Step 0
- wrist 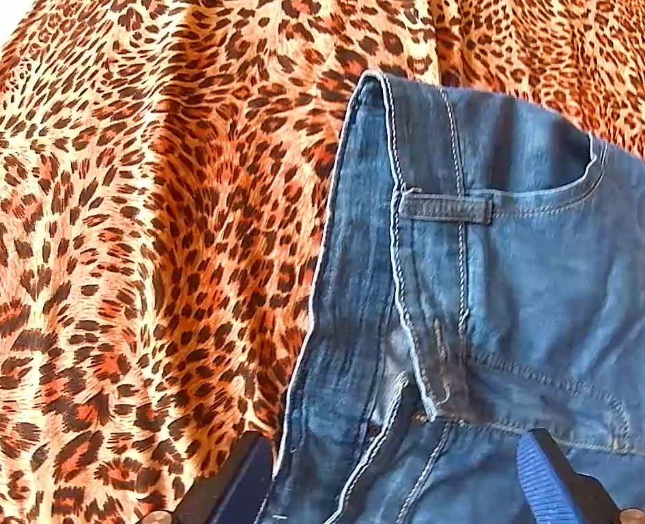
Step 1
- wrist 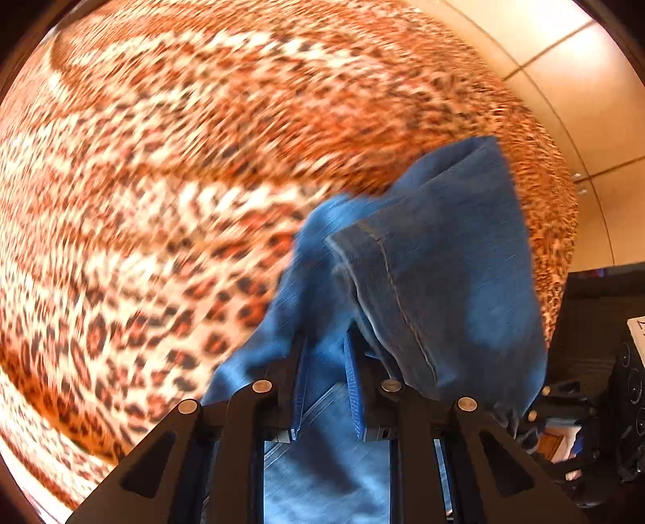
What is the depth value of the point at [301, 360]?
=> It's roughly 3.8 inches from the lens.
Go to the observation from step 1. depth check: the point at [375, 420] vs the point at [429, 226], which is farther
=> The point at [429, 226], it's more distant.
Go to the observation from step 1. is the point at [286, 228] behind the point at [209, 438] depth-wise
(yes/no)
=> yes
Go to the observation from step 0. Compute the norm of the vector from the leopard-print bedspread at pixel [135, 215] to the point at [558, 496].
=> approx 7.5 inches
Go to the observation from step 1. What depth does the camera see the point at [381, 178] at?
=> It's roughly 6.0 inches from the lens.
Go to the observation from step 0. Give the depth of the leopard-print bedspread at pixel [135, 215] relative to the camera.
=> Depth: 7.1 inches.
